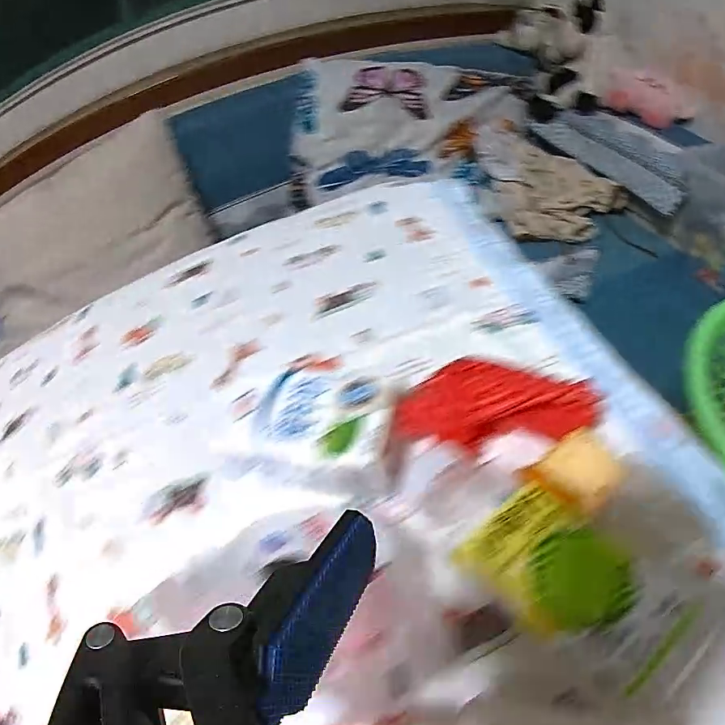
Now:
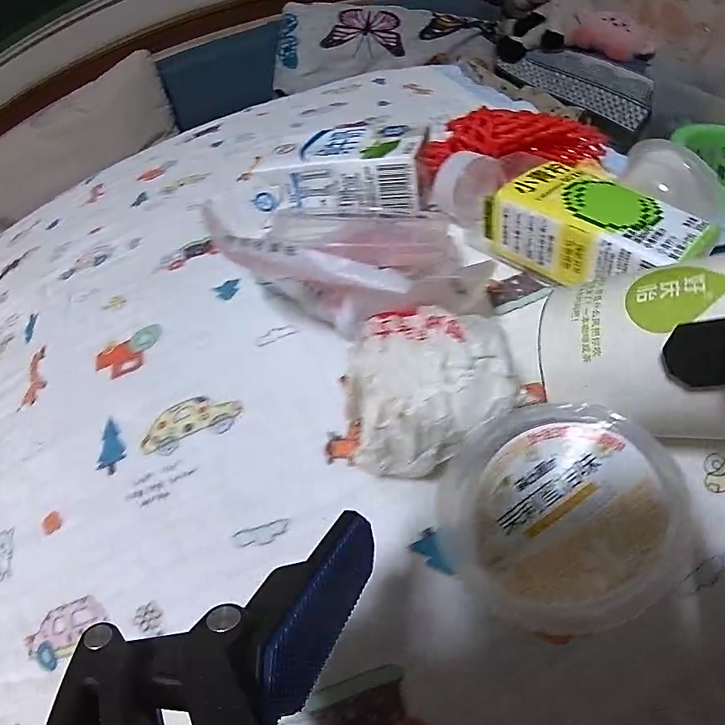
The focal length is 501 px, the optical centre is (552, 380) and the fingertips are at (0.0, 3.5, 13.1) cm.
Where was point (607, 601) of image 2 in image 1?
out of view
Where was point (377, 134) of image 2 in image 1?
[343, 397]
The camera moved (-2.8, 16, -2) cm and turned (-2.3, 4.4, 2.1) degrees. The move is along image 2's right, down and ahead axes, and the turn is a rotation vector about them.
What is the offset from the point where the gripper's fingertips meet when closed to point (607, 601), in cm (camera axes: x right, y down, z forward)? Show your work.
Same point in image 1: out of view, so can't triangulate
Depth ≈ 11.9 cm
Right of the camera ≈ 1.4 cm
Down from the camera ≈ 5.7 cm
Offset = (right, down, depth) - fingertips = (1.4, 5.7, 11.9) - (0.0, 3.5, 13.1) = (1.4, 2.2, -1.2) cm
Between the fingers? maybe
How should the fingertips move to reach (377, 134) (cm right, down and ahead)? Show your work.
Same point in image 1: (343, 397)
Lens distortion: too large to triangulate
Depth ≈ 27.5 cm
Right of the camera ≈ -11.0 cm
Down from the camera ≈ -15.6 cm
Offset = (right, down, depth) - fingertips = (-11.0, -15.6, 27.5) - (0.0, 3.5, 13.1) = (-11.0, -19.1, 14.4) cm
Between the fingers? no
